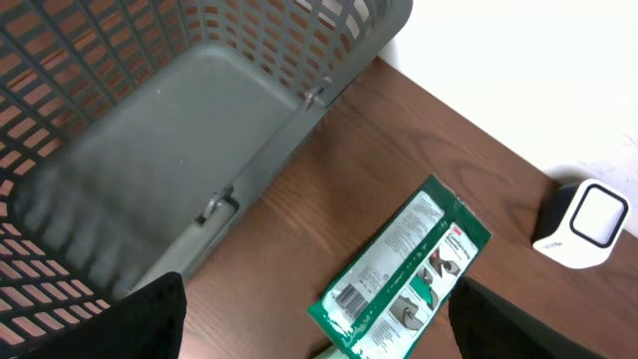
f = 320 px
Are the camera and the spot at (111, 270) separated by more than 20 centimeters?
Yes
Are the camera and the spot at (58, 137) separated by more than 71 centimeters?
No
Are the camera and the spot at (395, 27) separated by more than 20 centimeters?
Yes
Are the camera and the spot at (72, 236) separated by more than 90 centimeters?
No
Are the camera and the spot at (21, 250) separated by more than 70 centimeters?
No
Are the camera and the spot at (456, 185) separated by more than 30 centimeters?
Yes
